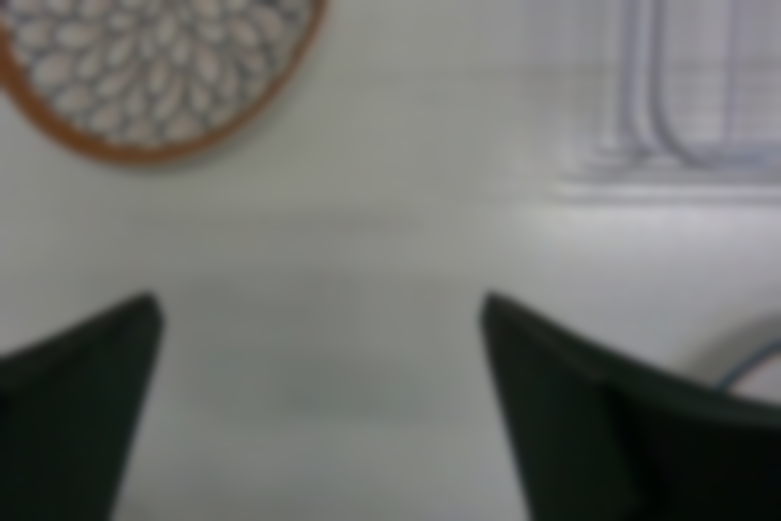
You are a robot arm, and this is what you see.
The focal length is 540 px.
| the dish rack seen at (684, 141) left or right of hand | Right |
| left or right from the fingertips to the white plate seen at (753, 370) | Right |
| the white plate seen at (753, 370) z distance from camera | 244mm |
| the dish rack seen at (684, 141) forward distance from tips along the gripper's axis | 114mm |
